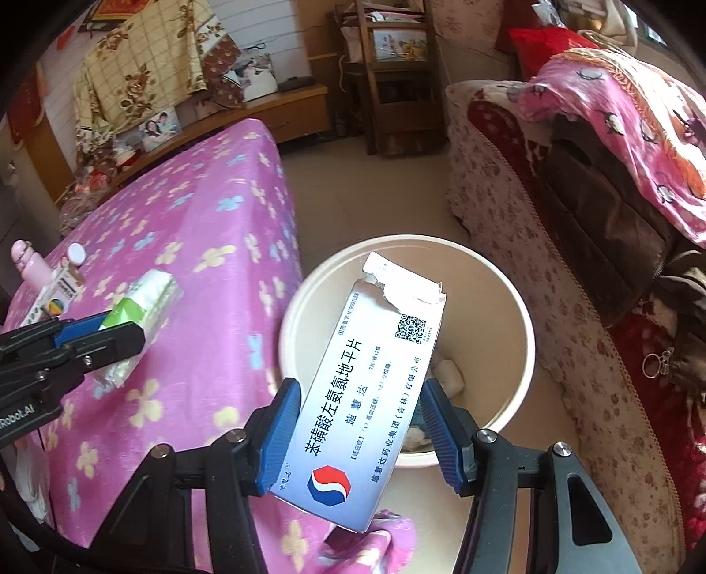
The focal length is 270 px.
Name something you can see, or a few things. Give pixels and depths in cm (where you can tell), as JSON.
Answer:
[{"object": "torn white medicine box", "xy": [366, 379], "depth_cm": 10.8}, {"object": "bin", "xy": [524, 335], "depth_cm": 23.8}, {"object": "pink bottle", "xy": [29, 264]}]

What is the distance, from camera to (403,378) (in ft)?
0.36

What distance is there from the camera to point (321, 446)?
0.10 metres

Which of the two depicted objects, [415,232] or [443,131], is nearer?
[415,232]

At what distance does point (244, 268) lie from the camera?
0.787 feet

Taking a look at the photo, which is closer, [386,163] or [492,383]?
[492,383]

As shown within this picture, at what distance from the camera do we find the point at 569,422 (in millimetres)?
458

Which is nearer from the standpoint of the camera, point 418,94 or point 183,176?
point 183,176

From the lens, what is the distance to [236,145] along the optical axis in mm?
435

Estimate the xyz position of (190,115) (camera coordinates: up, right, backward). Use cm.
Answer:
(115.5, -98.4, -105.4)

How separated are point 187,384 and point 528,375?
285 mm

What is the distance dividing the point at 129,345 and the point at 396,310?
0.459 ft

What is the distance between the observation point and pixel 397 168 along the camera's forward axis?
1.13 meters

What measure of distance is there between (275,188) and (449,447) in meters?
0.54

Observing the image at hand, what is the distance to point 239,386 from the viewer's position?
0.545 ft

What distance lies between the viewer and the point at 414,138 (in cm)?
111.6

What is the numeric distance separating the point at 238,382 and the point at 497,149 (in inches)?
22.85

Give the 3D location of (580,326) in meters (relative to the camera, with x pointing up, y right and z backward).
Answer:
(-0.026, 0.391, -0.357)
